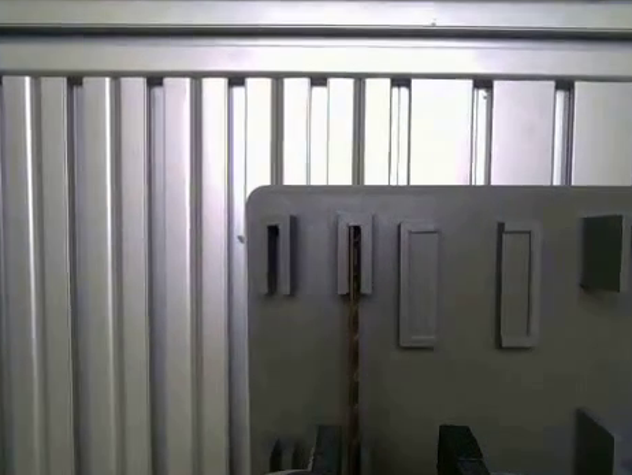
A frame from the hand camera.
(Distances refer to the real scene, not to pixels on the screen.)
Pixel column 541, row 242 lies at a distance from pixel column 423, row 401 of about 9.4 cm.
From where the picture was taken, pixel column 350, row 268 is about 24.0 cm away.
From pixel column 4, row 442 to pixel column 587, row 22 it is 35.6 cm.
The estimated depth of pixel column 577, row 155 from the camera is 25.7 cm.
